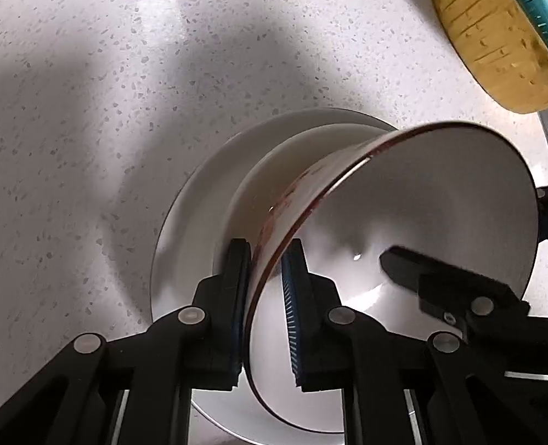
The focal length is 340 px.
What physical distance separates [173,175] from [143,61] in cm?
8.7

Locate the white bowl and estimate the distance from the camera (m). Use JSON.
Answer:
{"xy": [412, 208], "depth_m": 0.153}

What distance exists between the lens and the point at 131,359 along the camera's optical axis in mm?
70

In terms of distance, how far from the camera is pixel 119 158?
198 mm

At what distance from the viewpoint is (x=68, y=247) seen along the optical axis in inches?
7.24

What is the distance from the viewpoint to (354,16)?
0.887 feet

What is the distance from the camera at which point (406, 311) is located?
0.168 metres

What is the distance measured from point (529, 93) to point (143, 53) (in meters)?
0.385

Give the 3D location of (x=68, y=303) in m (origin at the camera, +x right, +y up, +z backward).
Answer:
(-0.127, -0.056, -0.181)

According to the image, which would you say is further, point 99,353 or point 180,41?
point 180,41

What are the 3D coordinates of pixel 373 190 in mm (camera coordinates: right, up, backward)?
(46, 14, -150)

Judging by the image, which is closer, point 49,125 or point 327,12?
point 49,125

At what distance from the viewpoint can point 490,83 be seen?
303mm

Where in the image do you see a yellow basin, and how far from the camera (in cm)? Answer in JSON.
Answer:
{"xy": [488, 27], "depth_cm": 25.3}

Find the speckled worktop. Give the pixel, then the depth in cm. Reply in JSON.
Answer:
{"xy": [55, 86], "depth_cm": 18.4}

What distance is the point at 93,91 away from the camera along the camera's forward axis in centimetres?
19.4

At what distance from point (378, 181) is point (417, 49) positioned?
0.237 metres

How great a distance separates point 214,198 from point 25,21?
0.225 metres

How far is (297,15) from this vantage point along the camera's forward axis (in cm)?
25.0

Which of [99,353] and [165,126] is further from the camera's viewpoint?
[165,126]
